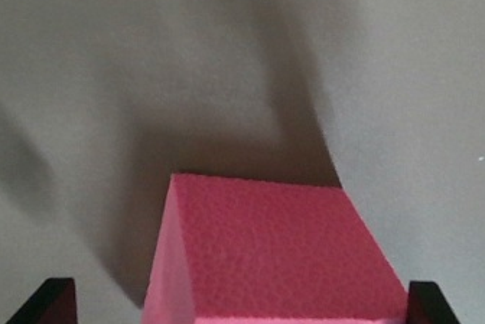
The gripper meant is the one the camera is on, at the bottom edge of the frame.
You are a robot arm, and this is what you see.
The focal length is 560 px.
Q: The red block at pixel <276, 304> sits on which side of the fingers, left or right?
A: right
